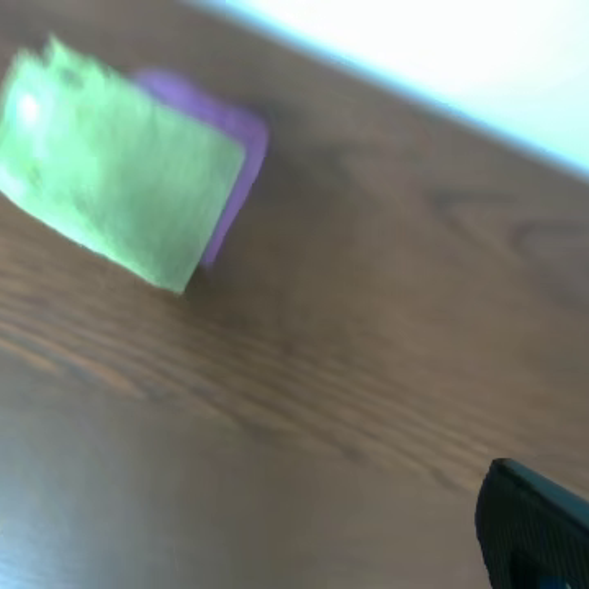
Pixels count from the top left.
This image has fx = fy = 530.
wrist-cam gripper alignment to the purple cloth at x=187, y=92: 3.4 cm left, 3.2 cm up.
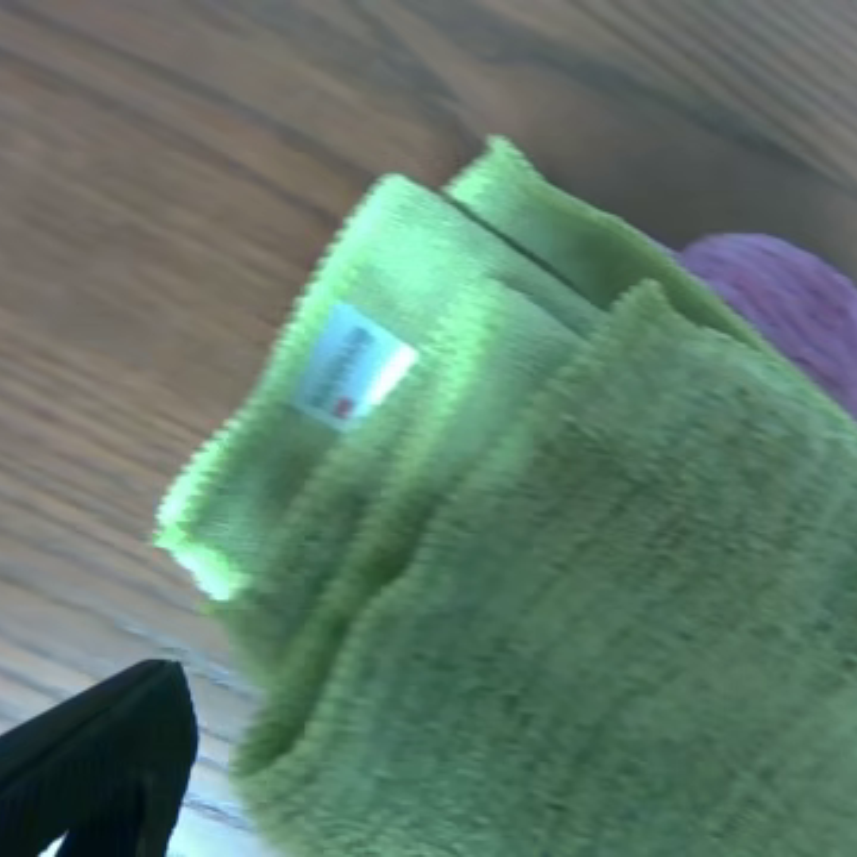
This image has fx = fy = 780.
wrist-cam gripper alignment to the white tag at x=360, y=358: 3.2 cm left, 2.2 cm up.
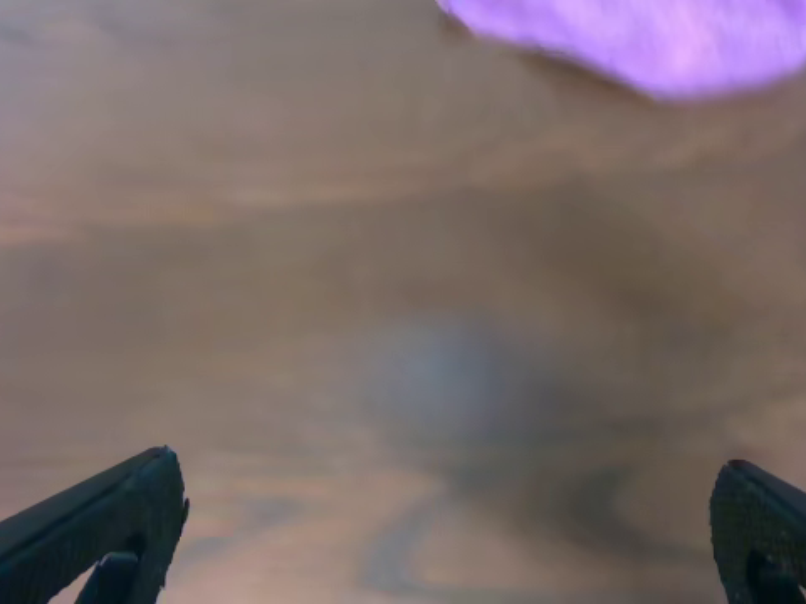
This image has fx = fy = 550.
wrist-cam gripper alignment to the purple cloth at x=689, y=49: 16.8 cm right, 7.3 cm up.
